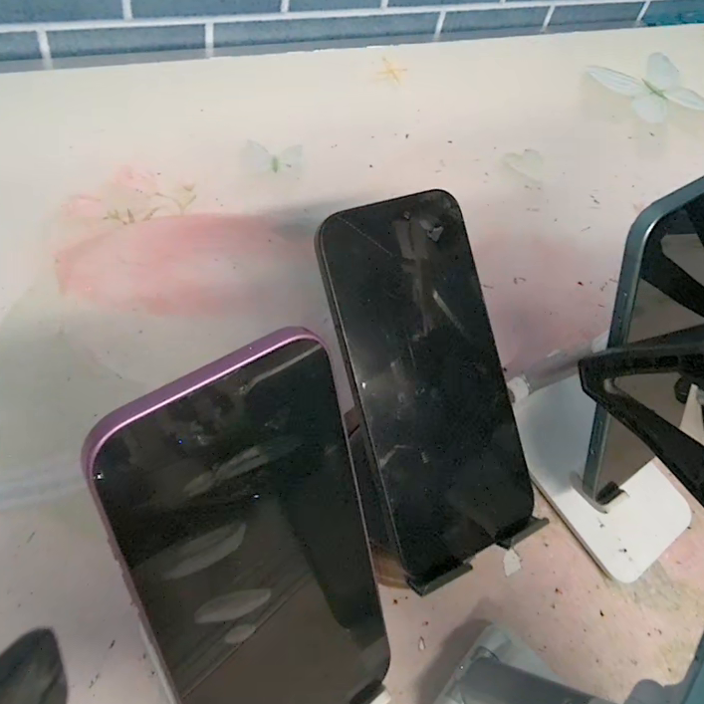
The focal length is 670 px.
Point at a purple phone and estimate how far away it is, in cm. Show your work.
Position in the image: (247, 546)
Edges: (139, 617), (364, 532)
Span in the image = √((364 - 139)² + (617 - 532)²) = 241 px
Physical span ≈ 7.3 cm
Depth = focal length × physical span / span in the image = 670 × 7.3 / 241 = 20.3 cm
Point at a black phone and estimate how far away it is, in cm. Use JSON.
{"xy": [421, 378], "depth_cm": 28.8}
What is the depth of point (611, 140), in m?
0.569
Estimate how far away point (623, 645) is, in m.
0.329
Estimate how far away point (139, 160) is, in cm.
45.5
